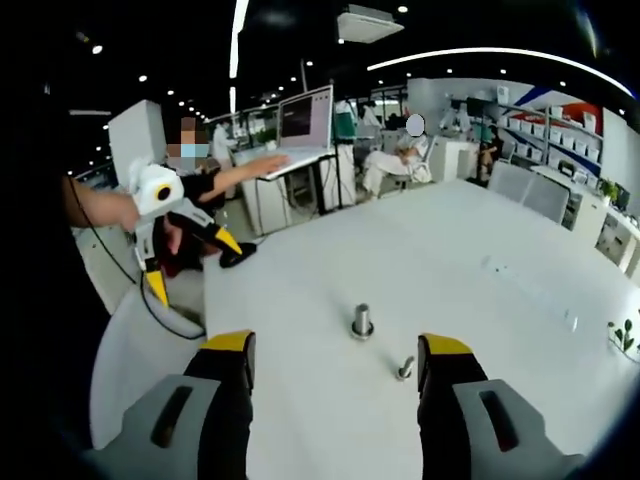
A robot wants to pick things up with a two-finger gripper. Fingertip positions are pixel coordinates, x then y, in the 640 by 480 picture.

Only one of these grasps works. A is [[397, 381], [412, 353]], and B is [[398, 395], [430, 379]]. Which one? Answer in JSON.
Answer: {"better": "A", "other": "misses"}

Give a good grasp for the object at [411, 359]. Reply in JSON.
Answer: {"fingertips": [[399, 383], [414, 353]]}

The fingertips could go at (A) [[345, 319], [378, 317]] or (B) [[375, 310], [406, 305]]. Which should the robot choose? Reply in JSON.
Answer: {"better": "A", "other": "misses"}

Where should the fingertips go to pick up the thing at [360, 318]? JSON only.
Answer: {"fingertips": [[348, 322], [375, 319]]}

